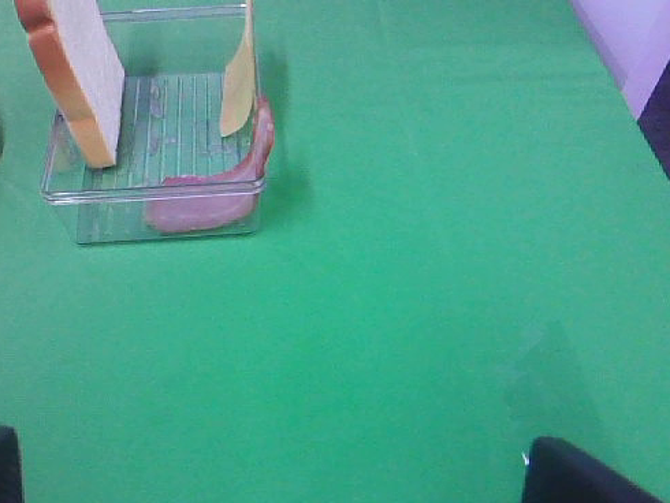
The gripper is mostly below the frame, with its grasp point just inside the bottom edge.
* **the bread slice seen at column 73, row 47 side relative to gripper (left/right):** Left.
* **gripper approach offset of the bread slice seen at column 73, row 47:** 35 cm.
